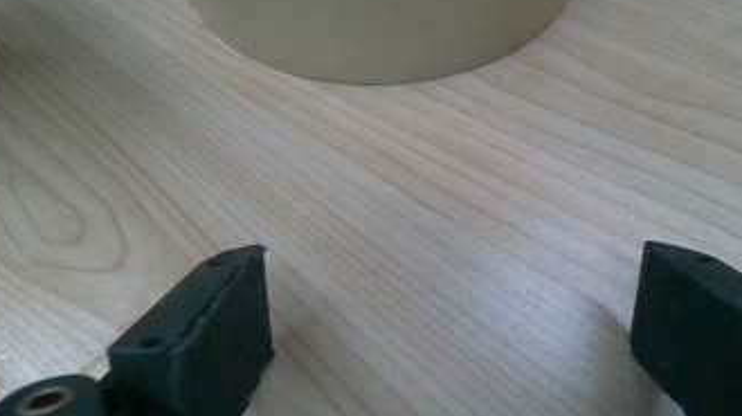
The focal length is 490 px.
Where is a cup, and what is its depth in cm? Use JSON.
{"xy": [372, 25], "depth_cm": 12.2}
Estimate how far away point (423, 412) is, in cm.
9.6
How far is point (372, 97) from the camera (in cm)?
13.7
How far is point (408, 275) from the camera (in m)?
0.111
